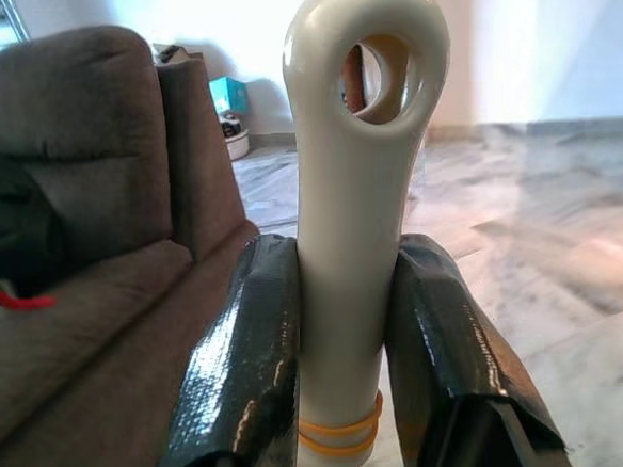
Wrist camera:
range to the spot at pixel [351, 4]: 6.3 cm
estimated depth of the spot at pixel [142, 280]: 76.0 cm
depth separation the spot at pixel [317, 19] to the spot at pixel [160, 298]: 71.9 cm
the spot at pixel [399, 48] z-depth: 7.2 cm
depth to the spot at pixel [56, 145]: 78.1 cm
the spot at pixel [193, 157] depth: 84.7 cm
